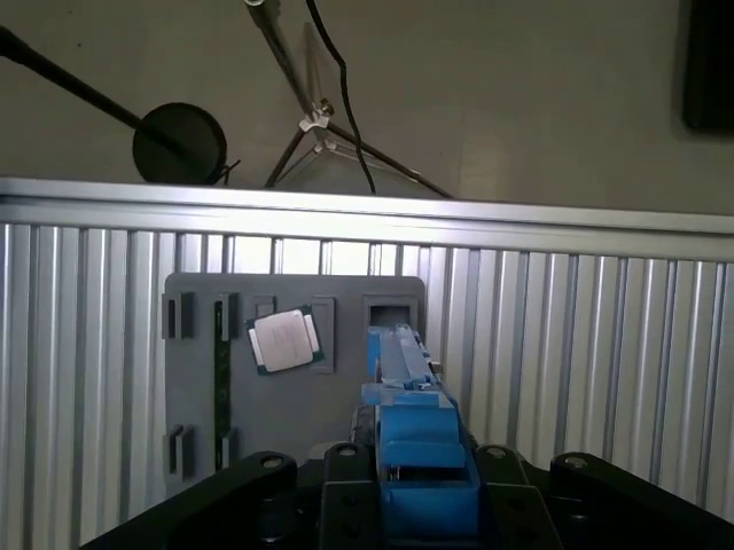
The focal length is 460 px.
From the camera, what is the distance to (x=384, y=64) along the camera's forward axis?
114.9cm

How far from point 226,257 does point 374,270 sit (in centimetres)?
12.1

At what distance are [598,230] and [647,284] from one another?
60 mm

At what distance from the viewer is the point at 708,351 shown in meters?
0.369

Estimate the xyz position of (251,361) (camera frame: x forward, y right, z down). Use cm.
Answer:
(35.8, -9.0, 6.3)

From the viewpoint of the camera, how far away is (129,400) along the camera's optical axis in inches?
14.28

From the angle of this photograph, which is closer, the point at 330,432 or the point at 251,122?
the point at 330,432

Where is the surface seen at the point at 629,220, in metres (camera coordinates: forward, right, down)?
(0.378, 0.220, -0.051)

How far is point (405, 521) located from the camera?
102 millimetres

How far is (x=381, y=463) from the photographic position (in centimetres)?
11.4

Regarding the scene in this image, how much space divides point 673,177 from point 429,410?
52.46 inches

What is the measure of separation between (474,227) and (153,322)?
10.73 inches

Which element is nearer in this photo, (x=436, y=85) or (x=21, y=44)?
(x=21, y=44)

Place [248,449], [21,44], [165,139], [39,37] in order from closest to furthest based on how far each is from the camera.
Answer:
1. [248,449]
2. [21,44]
3. [165,139]
4. [39,37]

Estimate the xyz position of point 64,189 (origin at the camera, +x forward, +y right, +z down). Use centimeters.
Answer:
(36.5, -24.5, -7.5)

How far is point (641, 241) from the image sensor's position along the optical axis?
377 millimetres

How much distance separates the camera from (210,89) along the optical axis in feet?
3.726

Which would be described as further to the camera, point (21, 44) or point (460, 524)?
point (21, 44)

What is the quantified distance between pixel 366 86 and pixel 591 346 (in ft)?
3.166

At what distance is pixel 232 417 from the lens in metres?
0.358

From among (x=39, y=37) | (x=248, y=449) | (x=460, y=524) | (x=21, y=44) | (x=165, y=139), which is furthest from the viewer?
(x=39, y=37)

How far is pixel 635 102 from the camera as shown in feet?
3.815

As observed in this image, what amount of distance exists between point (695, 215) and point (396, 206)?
0.247 metres
